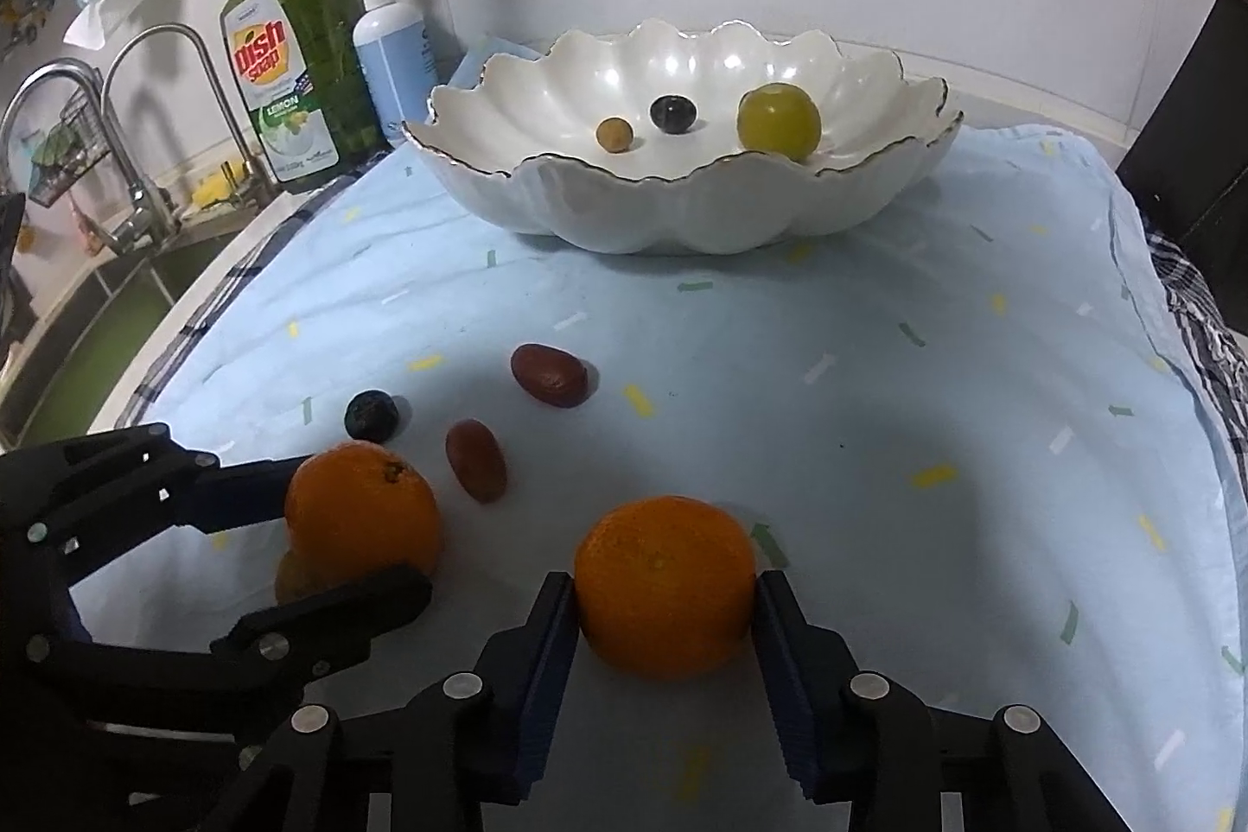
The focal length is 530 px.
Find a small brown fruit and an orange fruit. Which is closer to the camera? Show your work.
Small brown fruit: at (549, 374), depth ≈ 17.8 cm
Orange fruit: at (664, 569), depth ≈ 11.0 cm
Depths: 11.0 < 17.8
Closer: orange fruit
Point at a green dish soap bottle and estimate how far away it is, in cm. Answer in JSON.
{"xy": [284, 101], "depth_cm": 28.5}
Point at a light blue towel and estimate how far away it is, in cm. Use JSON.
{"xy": [957, 417], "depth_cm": 16.6}
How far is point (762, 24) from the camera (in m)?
0.312
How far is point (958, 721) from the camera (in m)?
0.070
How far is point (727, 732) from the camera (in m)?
0.117
